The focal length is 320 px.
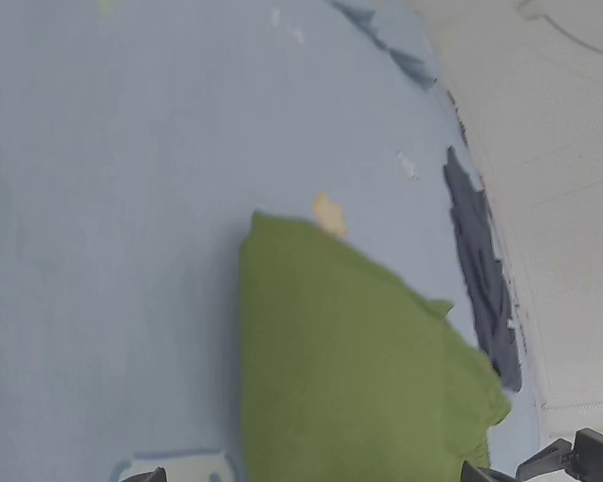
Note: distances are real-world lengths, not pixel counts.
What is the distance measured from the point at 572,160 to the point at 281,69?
2.773ft

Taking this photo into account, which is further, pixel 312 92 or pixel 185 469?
pixel 312 92

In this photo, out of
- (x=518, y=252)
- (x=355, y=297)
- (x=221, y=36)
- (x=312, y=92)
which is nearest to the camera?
(x=355, y=297)

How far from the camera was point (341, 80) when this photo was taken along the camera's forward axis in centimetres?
38.0

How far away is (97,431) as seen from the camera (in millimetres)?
90

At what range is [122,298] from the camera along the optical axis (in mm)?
120

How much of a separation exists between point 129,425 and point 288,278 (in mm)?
91

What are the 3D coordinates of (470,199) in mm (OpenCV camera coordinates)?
(342, -97, 617)

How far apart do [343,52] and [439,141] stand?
1.004 feet

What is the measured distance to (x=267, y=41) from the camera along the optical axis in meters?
0.293

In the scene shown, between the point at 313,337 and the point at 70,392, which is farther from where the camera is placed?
the point at 313,337

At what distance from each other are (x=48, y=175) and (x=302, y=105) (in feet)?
0.717

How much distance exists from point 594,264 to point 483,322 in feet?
1.619

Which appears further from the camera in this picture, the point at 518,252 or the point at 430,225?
the point at 518,252

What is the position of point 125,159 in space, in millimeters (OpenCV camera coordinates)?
(-84, -42, 146)

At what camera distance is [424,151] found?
1.709 feet

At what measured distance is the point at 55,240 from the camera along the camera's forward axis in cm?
11.0

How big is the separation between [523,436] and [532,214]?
0.575 meters

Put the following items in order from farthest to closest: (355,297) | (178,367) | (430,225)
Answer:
(430,225), (355,297), (178,367)

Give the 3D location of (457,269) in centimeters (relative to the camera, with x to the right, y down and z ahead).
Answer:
(22.7, 3.5, 43.8)

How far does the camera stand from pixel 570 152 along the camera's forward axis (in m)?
0.706

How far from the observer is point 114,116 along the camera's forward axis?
15.1 cm

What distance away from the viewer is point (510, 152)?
0.836m
